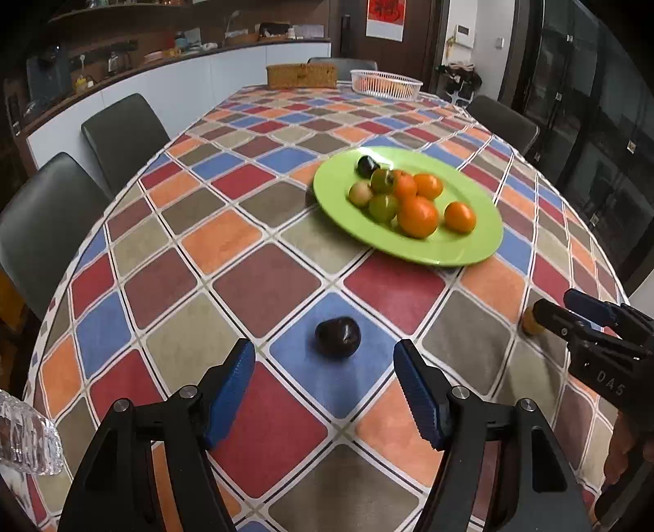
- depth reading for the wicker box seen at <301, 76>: 0.674 metres.
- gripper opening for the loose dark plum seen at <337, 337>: 0.030 metres.
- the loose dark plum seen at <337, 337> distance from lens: 0.148 metres.
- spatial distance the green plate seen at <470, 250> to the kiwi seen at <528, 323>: 0.087 metres.
